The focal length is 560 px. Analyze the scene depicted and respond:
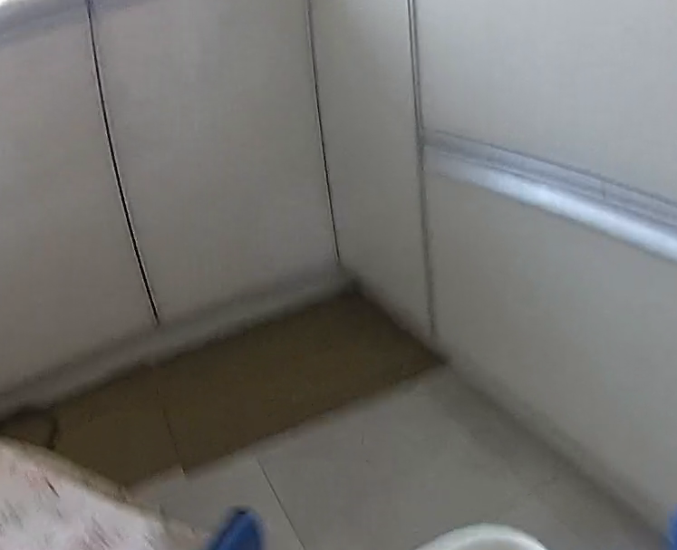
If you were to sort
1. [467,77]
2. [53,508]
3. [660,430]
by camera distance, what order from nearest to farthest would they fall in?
[53,508] < [660,430] < [467,77]

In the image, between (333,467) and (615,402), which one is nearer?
(615,402)

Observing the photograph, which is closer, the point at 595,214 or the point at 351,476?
the point at 595,214

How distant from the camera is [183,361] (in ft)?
3.62

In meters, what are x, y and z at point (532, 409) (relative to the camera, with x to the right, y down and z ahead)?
(0.267, 0.185, 0.727)

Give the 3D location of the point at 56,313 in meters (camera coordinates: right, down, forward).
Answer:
(-0.544, 0.050, 0.973)

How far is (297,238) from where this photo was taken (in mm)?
1133

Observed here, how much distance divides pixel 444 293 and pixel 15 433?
0.89m

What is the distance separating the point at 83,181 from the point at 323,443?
619 millimetres

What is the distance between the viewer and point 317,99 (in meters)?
1.05

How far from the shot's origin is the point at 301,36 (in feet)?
3.25

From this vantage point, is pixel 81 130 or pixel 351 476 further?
pixel 81 130

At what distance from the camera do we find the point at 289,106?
103.2cm

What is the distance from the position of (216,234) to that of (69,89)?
1.321ft

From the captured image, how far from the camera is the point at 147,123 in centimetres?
93.8

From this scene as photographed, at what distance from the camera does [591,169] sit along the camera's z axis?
1.539ft

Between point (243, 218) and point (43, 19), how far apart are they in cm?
55.5

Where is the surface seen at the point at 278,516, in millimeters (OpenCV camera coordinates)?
(-91, 316, 700)

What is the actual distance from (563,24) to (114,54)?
745mm

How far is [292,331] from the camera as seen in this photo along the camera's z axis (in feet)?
3.71

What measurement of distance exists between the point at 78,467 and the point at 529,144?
857mm

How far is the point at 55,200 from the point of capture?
0.91 metres

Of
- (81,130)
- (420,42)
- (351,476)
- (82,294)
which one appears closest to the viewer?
(420,42)
